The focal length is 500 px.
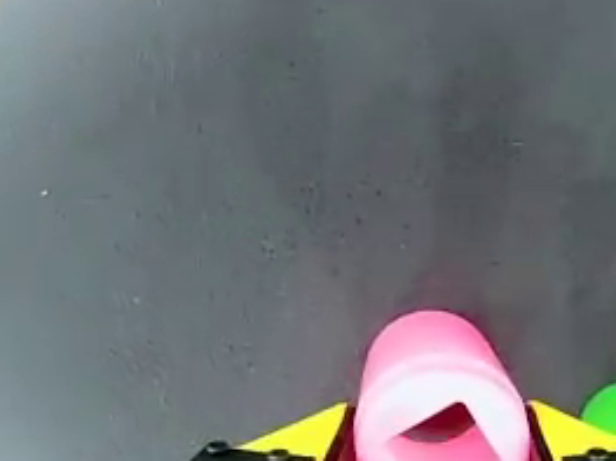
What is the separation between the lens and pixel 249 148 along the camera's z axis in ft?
0.499

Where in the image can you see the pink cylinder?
(434,420)

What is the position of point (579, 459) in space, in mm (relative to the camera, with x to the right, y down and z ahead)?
(44, 41, 70)

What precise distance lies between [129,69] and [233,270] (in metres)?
0.084

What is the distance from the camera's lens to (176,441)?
0.155 m

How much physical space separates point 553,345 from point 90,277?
15.5 centimetres

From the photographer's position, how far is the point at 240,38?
0.156 metres

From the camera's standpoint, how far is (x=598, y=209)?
12.4 centimetres

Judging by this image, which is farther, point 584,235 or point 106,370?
point 106,370

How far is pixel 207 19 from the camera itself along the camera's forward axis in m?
0.160

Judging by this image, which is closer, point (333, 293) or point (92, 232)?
point (333, 293)

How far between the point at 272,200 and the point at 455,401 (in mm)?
86

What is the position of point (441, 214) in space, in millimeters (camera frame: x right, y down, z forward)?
(37, -5, 136)

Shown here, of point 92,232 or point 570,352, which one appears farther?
point 92,232

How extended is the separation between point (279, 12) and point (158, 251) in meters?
0.086

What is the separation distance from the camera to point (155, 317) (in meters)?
0.158

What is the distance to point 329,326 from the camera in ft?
0.468

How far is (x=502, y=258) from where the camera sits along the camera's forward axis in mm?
131
